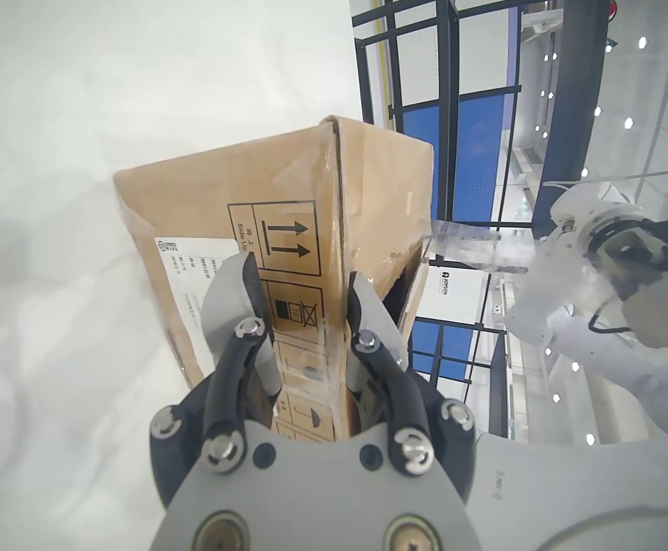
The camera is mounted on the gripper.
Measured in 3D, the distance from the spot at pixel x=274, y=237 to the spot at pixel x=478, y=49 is 3.01 metres.
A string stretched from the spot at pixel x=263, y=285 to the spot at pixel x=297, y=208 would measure 0.05 metres.
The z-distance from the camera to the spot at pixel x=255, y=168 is 0.10 metres.
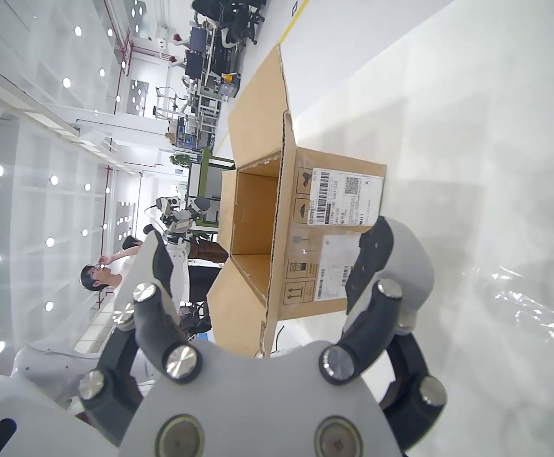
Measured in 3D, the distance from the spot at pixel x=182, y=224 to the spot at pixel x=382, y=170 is 0.54 metres.
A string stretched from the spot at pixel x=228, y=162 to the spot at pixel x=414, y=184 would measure 2.01 metres.
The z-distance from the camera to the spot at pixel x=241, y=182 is 0.54 metres.
